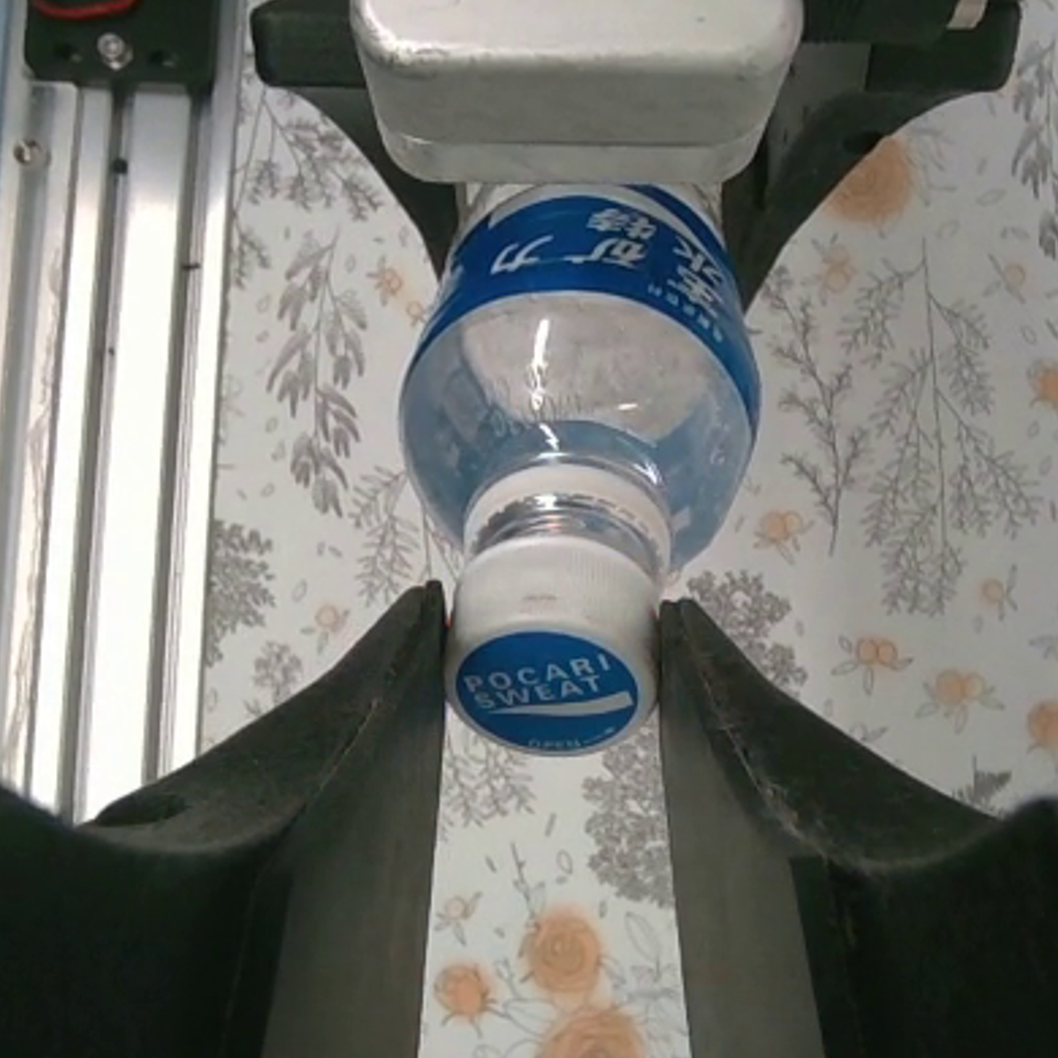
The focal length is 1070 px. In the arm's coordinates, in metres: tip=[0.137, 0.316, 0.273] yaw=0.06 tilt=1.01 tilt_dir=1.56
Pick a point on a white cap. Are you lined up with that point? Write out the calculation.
White cap: pixel (554, 641)
Spot straight below the gripper: (554, 618)
Offset right in the image ≈ -0.001 m
Offset up in the image ≈ -0.003 m
Image right, in the arm's axes = (cos(yaw), sin(yaw)) = (cos(0.06), sin(0.06)) = (0.998, 0.060)
Image up, in the arm's axes = (-sin(yaw), cos(yaw)) = (-0.060, 0.998)
Move = offset right · image right + offset up · image up = -0.001 · (0.998, 0.060) + (-0.003) · (-0.060, 0.998) = (-0.001, -0.003) m
New position = tip + move = (0.137, 0.316) + (-0.001, -0.003) = (0.136, 0.313) m
Length of the move = √((-0.001)² + (-0.003)²) = 0.003 m
Lined up (within 0.02 m)? 0.003 < 0.02, so yes
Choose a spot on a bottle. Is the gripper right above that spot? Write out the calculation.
Bottle: pixel (576, 367)
Spot straight below the gripper: (554, 618)
Offset right in the image ≈ 0.004 m
Offset up in the image ≈ 0.039 m
Image right, in the arm's axes = (cos(yaw), sin(yaw)) = (cos(0.06), sin(0.06)) = (0.998, 0.060)
Image up, in the arm's axes = (-sin(yaw), cos(yaw)) = (-0.060, 0.998)
Move = offset right · image right + offset up · image up = 0.004 · (0.998, 0.060) + 0.039 · (-0.060, 0.998) = (0.002, 0.039) m
New position = tip + move = (0.137, 0.316) + (0.002, 0.039) = (0.139, 0.355) m
Length of the move = √(0.002² + 0.039²) = 0.039 m
Lined up (within 0.02 m)? 0.039 ≥ 0.02, so no
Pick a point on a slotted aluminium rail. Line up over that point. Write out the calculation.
Slotted aluminium rail: pixel (50, 324)
Spot straight below the gripper: (554, 618)
Offset right in the image ≈ -0.168 m
Offset up in the image ≈ 0.113 m
Image right, in the arm's axes = (cos(yaw), sin(yaw)) = (cos(0.06), sin(0.06)) = (0.998, 0.060)
Image up, in the arm's axes = (-sin(yaw), cos(yaw)) = (-0.060, 0.998)
Move = offset right · image right + offset up · image up = -0.168 · (0.998, 0.060) + 0.113 · (-0.060, 0.998) = (-0.174, 0.103) m
New position = tip + move = (0.137, 0.316) + (-0.174, 0.103) = (-0.037, 0.419) m
Length of the move = √((-0.174)² + 0.103²) = 0.202 m
Lined up before the move (within 0.02 m)? 0.202 ≥ 0.02, so no
